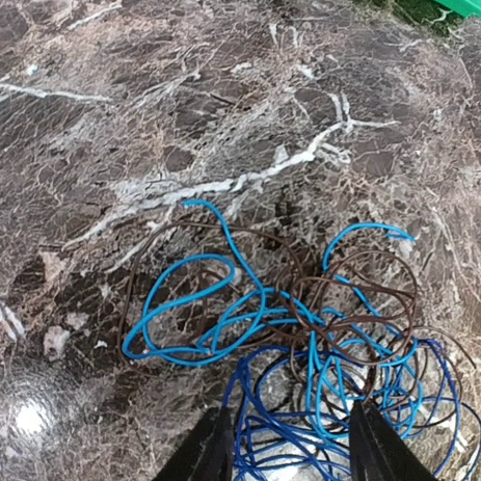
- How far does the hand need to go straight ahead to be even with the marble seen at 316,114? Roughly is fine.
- 171 millimeters
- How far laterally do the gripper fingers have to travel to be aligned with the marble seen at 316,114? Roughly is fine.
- 18 millimeters to the right
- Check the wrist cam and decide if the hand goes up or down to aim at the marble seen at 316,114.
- up
